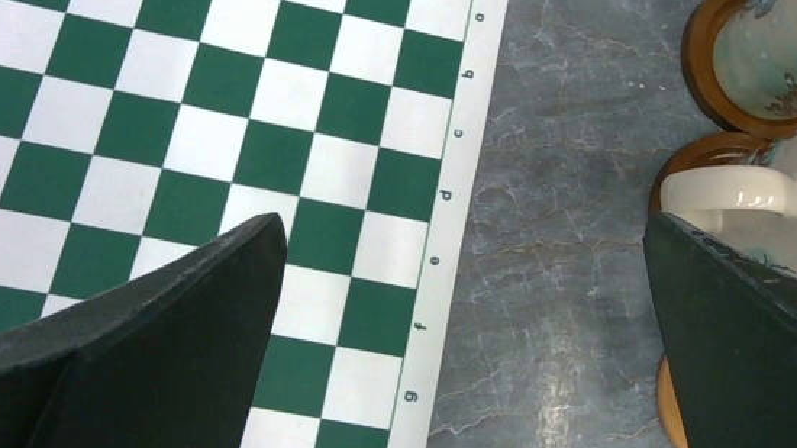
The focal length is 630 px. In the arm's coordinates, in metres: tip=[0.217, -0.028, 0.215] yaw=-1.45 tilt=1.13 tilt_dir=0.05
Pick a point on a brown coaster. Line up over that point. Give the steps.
Brown coaster: at (720, 5)
Spot straight below the gripper: (410, 274)
Gap right in the image ~ 0.195 m
Gap up in the image ~ 0.171 m
Image right, in the arm's axes = (cos(yaw), sin(yaw)) = (cos(-1.45), sin(-1.45)) = (0.121, -0.993)
Image up, in the arm's axes = (-sin(yaw), cos(yaw)) = (0.993, 0.121)
Move = gap right * image right + gap up * image up = 0.195 * (0.121, -0.993) + 0.171 * (0.993, 0.121) = (0.193, -0.173) m
Goal = tip + move = (0.217, -0.028) + (0.193, -0.173) = (0.410, -0.201) m
Distance to move = sqrt(0.193**2 + (-0.173)**2) = 0.259 m
Lined up before the move (within 0.02 m)? 0.259 >= 0.02, so no
